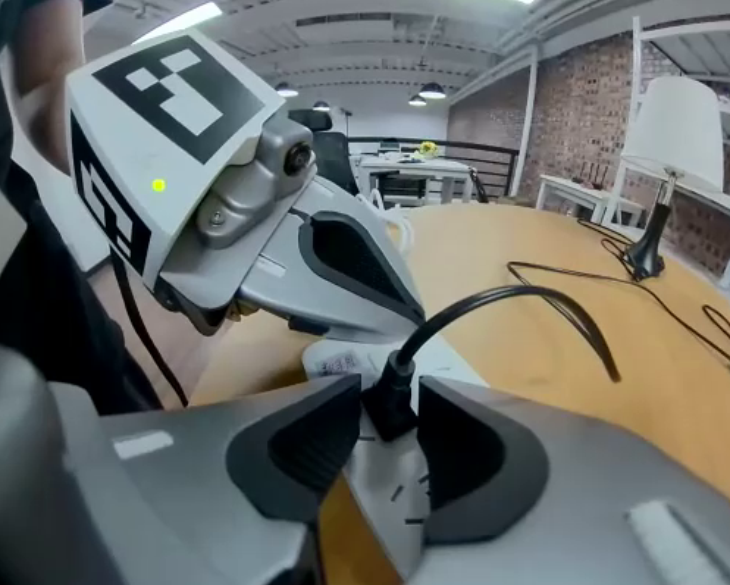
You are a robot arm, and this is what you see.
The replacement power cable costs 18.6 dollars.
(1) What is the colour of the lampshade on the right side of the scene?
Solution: White.
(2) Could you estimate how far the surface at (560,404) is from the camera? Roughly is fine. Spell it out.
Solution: One hundred eight millimetres.
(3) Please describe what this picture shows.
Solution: The picture shows a close view of grey grippers with black finger pads at a wooden table, one of which holds a black plug over a white power strip, with a lamp and a brick wall in the background.
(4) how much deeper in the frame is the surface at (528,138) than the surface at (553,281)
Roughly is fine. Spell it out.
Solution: One thousand seven hundred seventy-nine millimetres.
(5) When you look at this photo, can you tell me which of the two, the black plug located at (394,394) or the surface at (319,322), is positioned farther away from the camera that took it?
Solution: The surface at (319,322).
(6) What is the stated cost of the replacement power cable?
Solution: The replacement power cable costs 18.6 dollars.
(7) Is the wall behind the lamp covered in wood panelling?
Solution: No, the wall behind the lamp is made of brick.
